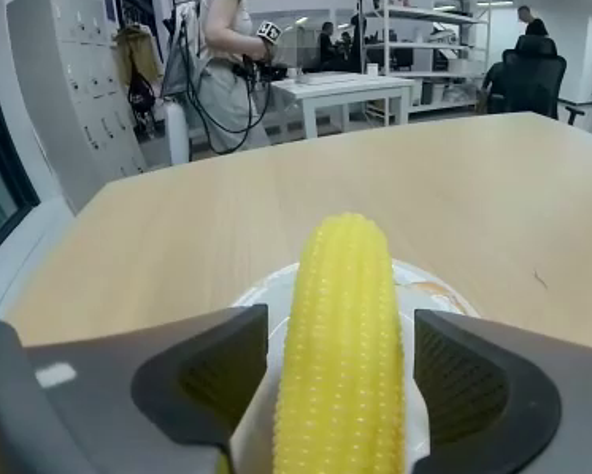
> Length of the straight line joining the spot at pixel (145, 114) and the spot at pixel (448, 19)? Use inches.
158.8
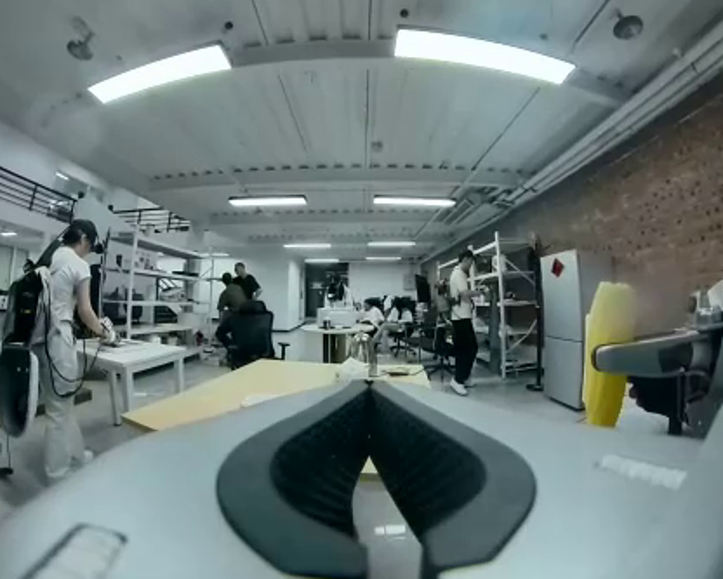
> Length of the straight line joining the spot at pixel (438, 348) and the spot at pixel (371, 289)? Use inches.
92.5
